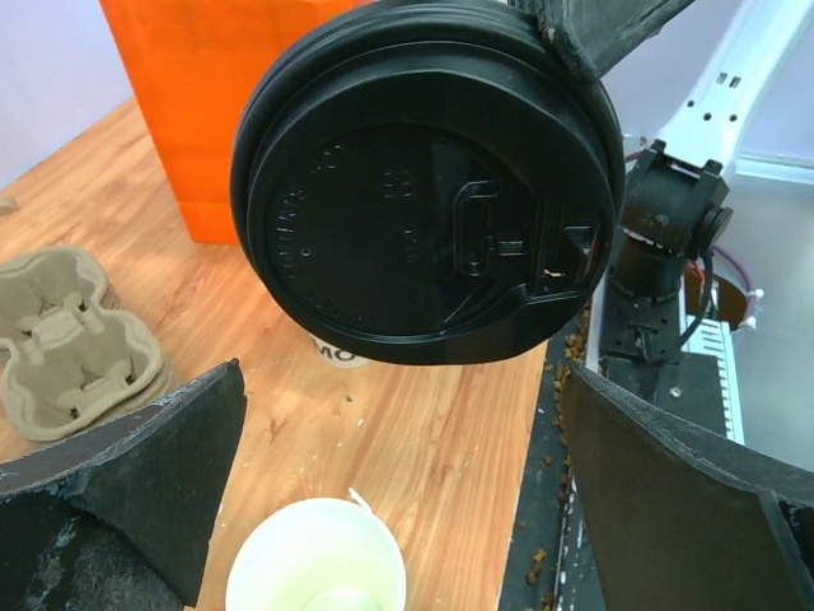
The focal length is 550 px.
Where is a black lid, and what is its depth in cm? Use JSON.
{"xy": [430, 152], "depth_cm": 10.4}
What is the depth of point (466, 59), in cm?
9.5
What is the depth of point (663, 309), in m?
0.53
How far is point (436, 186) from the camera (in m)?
0.11
